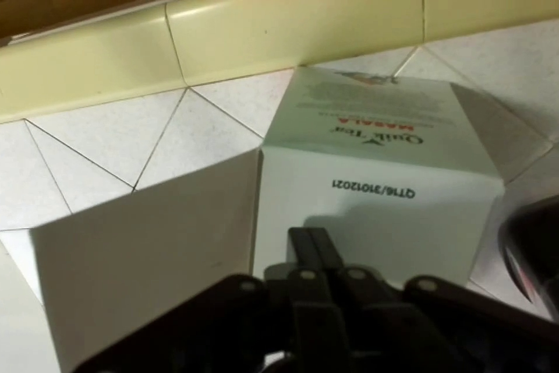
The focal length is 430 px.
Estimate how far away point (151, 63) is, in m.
0.30
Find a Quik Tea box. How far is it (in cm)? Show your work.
Pixel: (378, 160)
Edge pixels: (262, 169), (503, 188)
Size in pixels = √((503 - 262)² + (188 - 169)²) = 242 px
True size ≈ 9.1 cm
Depth = focal length · true size / size in pixels = 430 · 9.1 / 242 = 16.2 cm
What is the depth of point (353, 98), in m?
0.23
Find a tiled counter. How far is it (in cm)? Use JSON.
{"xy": [212, 130], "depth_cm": 32.2}
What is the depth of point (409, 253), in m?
0.18
